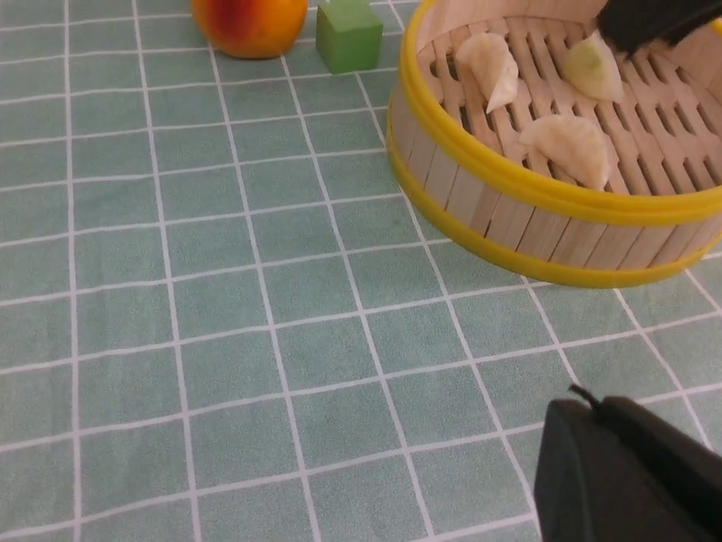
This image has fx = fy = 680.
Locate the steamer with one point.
[581, 199]

